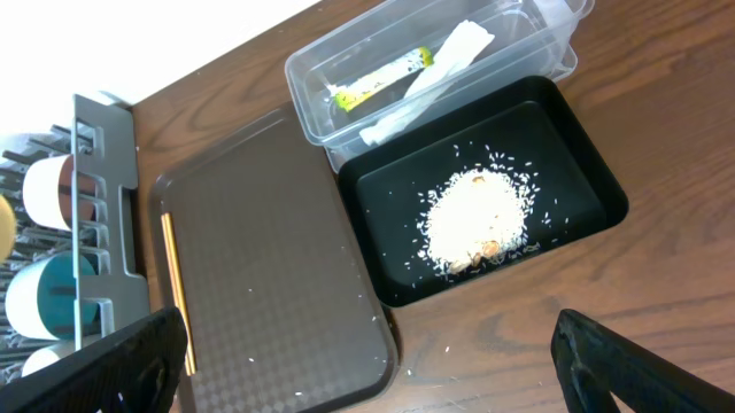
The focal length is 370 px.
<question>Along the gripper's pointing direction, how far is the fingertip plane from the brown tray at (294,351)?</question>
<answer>About 27.2 centimeters.</answer>
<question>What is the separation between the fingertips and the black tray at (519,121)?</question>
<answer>About 41.9 centimeters.</answer>
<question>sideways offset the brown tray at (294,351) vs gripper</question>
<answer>Left 8.8 centimeters.</answer>
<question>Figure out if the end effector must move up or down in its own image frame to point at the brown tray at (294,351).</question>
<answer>Down.</answer>
